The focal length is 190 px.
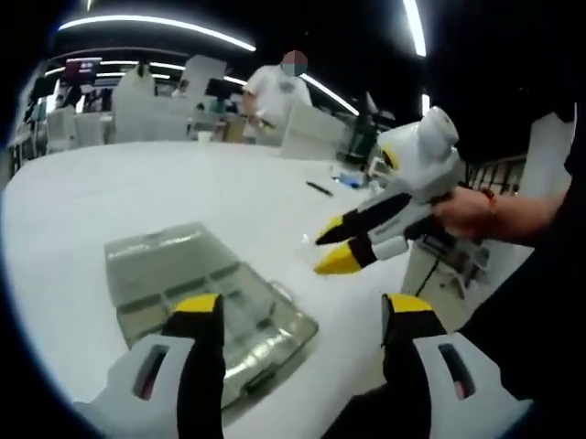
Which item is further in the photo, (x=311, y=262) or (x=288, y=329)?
(x=311, y=262)

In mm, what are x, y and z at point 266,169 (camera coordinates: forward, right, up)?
(794, -143, 181)

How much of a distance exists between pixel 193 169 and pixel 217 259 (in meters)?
0.446

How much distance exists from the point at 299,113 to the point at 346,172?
1.594ft

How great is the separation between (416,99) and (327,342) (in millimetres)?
4950

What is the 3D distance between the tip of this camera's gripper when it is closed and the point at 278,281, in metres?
0.155

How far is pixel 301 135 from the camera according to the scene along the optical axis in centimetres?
116.8

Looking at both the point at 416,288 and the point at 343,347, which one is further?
the point at 416,288

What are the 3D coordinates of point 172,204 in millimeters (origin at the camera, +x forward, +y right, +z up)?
(348, -273, 18)

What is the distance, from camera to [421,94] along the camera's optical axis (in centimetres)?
305.1

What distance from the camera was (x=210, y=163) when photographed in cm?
66.6

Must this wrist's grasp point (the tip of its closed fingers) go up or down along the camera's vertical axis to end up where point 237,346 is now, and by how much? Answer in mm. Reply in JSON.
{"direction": "down", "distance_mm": 88}

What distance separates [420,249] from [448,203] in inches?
114.56

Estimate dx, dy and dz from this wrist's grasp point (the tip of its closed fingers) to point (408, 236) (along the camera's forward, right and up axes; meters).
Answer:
(0.033, 0.101, 0.029)

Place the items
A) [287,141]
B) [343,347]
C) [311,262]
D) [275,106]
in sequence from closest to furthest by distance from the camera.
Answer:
[343,347], [311,262], [287,141], [275,106]

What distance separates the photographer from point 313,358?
17.1 centimetres

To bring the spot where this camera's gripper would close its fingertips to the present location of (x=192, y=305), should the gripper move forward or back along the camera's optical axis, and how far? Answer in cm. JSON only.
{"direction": "back", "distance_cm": 3.9}

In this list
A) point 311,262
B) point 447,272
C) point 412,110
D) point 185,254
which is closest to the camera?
point 185,254

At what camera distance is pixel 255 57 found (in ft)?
11.385

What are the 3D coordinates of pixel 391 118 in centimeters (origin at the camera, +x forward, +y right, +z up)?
(416.9, 230.6, 241.3)

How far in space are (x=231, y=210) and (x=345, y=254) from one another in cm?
29.9

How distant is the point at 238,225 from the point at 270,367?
28.5cm

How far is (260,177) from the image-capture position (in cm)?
66.9

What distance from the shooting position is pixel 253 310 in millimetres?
207

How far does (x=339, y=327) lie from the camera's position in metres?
0.218

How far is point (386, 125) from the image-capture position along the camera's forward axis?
13.994ft
